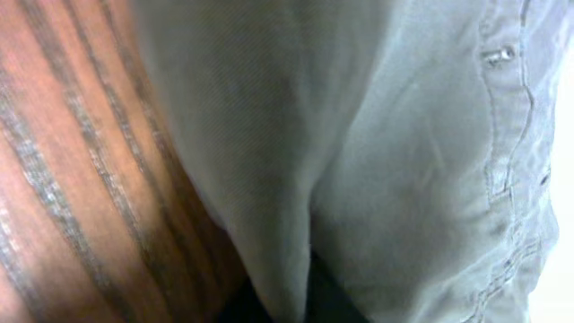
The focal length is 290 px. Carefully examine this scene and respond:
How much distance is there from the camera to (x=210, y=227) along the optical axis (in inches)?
3.55

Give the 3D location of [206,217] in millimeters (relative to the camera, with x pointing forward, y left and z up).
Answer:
(89, 25, -17)

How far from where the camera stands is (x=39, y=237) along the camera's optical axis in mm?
66

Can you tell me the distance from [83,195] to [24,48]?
35 mm

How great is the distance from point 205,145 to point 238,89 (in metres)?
0.018

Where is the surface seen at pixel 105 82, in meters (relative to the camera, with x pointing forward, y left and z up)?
(0.073, 0.046, 0.020)

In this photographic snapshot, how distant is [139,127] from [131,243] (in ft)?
0.102

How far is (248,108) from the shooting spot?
8.4 centimetres

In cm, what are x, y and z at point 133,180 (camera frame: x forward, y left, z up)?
(7.7, 4.1, -0.5)

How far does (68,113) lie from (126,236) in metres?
0.034

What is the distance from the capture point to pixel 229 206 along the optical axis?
8.4 cm

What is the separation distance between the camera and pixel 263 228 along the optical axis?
3.30 inches

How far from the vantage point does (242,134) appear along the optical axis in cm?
8.4

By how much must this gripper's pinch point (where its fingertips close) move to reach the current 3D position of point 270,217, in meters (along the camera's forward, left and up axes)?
(-0.011, 0.004, 0.018)

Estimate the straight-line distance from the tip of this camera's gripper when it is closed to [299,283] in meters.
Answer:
0.016

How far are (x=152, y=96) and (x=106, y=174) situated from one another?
23 mm

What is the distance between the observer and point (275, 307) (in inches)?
2.95

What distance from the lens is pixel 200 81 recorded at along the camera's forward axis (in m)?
0.079

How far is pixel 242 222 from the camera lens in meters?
0.084

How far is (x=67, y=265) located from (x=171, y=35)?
62 millimetres
